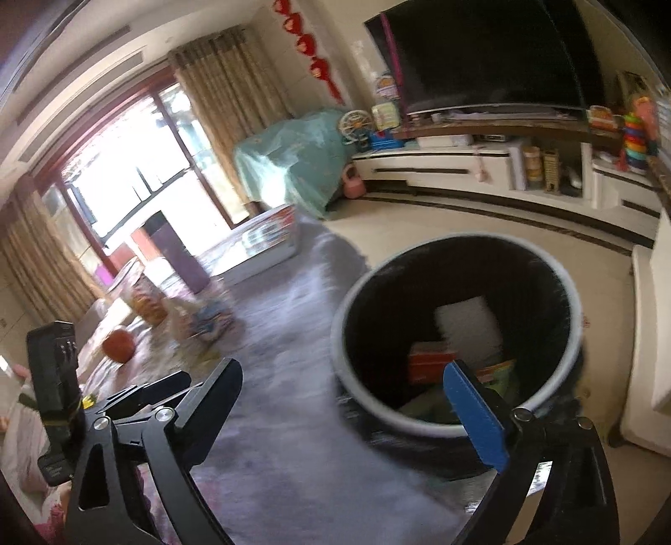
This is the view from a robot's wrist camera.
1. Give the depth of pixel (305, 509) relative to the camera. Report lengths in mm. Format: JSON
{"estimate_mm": 125}
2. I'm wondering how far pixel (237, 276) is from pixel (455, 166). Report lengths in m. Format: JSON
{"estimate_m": 1.144}
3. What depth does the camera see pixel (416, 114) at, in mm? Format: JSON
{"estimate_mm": 1181}
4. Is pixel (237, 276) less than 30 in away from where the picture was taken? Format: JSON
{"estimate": true}
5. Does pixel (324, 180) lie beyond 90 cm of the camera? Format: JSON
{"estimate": true}
